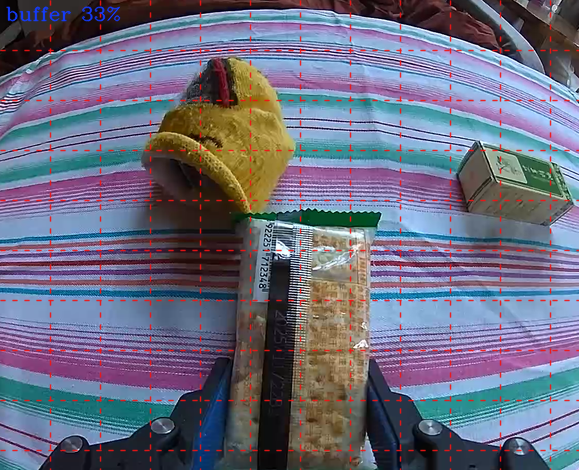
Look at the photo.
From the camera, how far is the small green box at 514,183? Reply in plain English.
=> About 5.2 inches from the camera.
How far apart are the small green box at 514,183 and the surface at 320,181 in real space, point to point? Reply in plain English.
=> About 4.0 inches.
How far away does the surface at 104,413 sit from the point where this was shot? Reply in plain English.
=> Roughly 3.9 inches from the viewpoint.
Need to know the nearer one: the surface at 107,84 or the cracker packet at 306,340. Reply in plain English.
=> The cracker packet at 306,340 is closer to the camera.
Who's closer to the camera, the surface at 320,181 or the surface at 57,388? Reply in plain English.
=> Looks like the surface at 57,388.
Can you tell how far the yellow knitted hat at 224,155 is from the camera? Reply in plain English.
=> Approximately 4.7 inches.
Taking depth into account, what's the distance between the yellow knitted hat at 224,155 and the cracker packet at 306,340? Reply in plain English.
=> I'd say 3.0 inches.
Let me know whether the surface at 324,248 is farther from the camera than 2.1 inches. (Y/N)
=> Y
